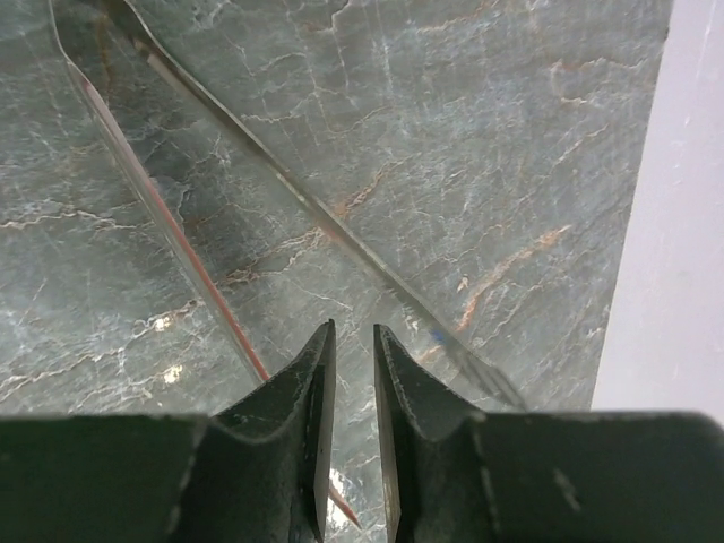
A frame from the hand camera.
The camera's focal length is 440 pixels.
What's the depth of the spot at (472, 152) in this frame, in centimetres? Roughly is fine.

22

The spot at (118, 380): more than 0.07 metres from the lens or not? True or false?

true

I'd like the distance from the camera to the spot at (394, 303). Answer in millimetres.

223

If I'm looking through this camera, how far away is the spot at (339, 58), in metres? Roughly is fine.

0.17

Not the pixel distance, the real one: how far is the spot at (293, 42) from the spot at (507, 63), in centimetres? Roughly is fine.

12

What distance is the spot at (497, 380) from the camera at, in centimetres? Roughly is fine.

30

